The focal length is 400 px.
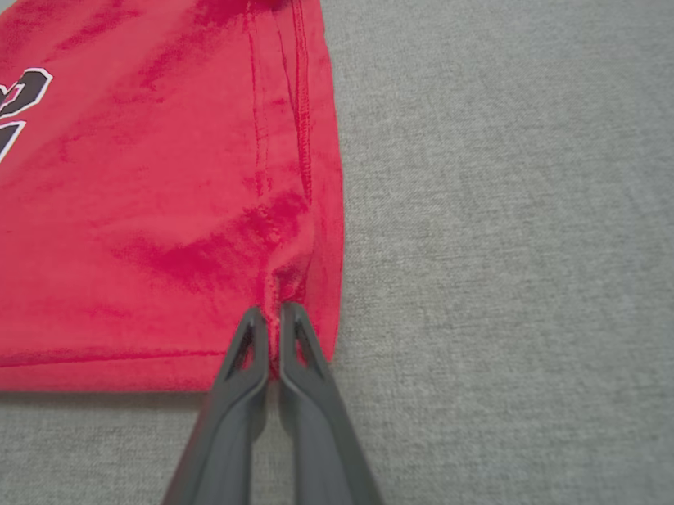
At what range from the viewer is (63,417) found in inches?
4.07

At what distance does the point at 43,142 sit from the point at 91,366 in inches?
4.67

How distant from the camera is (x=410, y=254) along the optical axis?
13.1 cm

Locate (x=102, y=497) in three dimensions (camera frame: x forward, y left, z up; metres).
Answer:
(0.092, 0.061, -0.064)

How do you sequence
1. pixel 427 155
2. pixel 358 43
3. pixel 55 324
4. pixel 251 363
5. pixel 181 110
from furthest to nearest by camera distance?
pixel 358 43
pixel 181 110
pixel 427 155
pixel 55 324
pixel 251 363

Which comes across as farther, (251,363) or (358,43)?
(358,43)

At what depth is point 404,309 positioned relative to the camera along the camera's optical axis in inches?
4.75

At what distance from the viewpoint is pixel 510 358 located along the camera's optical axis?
0.369ft

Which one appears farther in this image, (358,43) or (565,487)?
(358,43)

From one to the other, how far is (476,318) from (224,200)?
0.307ft

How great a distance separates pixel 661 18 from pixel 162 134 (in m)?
0.240

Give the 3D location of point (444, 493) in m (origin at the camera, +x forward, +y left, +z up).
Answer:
(0.094, -0.025, -0.056)

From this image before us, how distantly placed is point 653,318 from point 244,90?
172mm

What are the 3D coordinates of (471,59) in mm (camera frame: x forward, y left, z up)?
(197, -59, 86)

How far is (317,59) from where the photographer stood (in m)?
0.201

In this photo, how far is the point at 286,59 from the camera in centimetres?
20.2

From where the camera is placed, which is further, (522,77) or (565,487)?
(522,77)

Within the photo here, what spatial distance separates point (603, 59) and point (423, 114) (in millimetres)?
85

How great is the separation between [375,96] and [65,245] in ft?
0.457

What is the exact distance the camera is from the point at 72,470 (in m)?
0.096

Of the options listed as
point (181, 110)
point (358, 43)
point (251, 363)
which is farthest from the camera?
point (358, 43)

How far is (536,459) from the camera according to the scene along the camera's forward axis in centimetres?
9.8

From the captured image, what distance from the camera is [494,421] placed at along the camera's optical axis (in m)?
0.103
